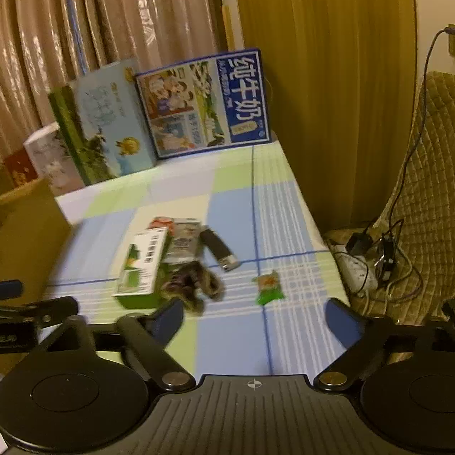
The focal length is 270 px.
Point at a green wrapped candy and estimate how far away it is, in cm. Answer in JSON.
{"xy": [269, 288], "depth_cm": 30.4}
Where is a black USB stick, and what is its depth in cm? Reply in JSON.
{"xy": [221, 253], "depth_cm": 34.9}
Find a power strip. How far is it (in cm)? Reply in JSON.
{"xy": [359, 272], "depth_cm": 64.0}
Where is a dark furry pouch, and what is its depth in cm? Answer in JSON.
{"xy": [194, 285], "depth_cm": 29.9}
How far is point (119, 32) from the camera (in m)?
0.975
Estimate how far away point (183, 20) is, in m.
1.032
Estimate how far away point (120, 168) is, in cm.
58.0
